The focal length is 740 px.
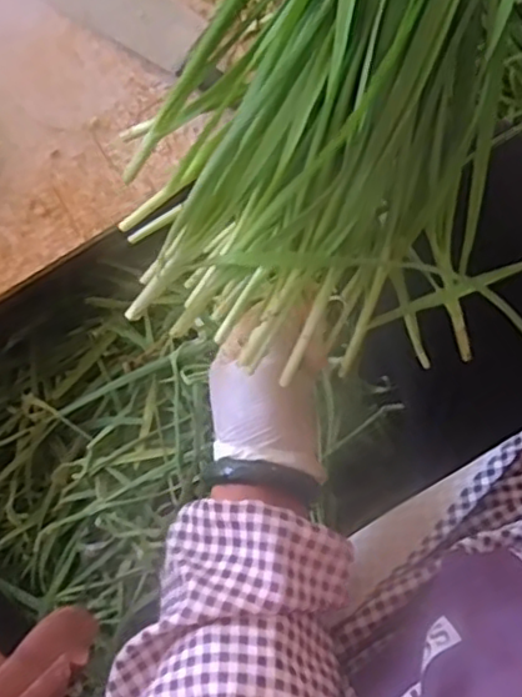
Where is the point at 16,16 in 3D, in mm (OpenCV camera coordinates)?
(-232, -316, 698)

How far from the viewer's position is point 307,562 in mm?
400

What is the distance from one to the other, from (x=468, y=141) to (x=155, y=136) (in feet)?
0.652

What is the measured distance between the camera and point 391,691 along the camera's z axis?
0.385 meters

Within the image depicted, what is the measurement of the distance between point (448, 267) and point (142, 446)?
0.326 meters

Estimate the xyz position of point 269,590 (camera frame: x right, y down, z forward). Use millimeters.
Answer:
(4, 123, 383)

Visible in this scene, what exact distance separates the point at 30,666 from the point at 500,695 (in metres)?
0.267

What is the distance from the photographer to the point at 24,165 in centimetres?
66.2

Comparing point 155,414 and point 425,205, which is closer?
point 425,205

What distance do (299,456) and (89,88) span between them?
42.9 centimetres

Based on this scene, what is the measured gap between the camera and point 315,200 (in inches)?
14.61

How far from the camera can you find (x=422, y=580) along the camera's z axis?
452 millimetres

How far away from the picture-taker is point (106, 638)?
67.2cm

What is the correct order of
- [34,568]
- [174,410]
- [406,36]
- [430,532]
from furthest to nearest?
[34,568]
[174,410]
[430,532]
[406,36]

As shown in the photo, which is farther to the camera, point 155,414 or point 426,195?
point 155,414

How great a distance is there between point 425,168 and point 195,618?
10.07 inches

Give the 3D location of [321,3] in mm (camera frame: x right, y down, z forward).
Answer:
(28, -160, 342)

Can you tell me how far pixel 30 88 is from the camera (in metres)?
0.679

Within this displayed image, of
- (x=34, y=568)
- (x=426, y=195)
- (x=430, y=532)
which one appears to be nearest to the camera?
(x=426, y=195)

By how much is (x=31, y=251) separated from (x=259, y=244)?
32.9cm

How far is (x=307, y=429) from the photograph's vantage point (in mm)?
465

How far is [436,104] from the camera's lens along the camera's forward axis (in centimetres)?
35.9

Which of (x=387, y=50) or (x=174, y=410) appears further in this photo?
(x=174, y=410)
